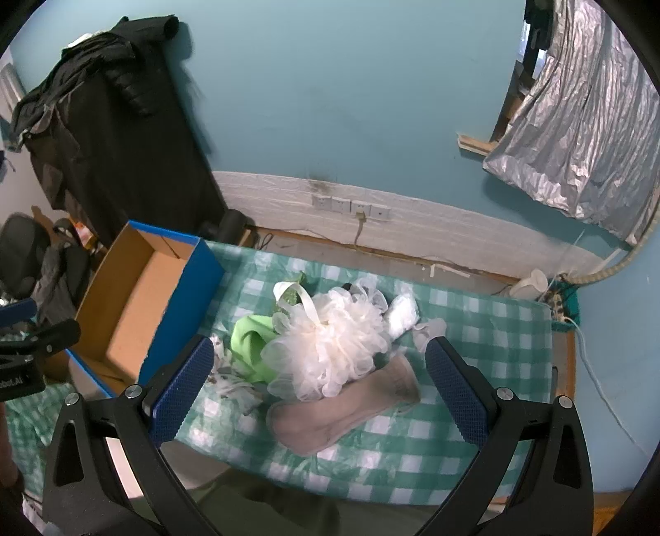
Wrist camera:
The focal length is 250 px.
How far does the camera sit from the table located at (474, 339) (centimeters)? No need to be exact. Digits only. 40
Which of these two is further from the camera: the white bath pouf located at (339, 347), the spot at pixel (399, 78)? spot at pixel (399, 78)
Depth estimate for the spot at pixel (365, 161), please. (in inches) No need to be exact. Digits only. 31
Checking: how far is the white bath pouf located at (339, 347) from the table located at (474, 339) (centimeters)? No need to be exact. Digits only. 29
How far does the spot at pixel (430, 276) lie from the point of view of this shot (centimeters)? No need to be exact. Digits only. 122
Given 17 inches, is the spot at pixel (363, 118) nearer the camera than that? no
